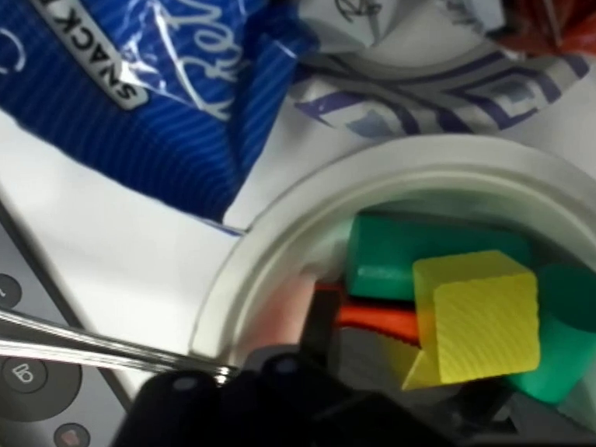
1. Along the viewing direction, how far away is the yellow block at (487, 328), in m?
0.154 m.
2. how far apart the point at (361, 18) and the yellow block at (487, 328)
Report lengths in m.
0.093 m.
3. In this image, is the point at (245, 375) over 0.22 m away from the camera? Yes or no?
No.
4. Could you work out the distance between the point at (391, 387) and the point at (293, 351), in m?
0.076 m.
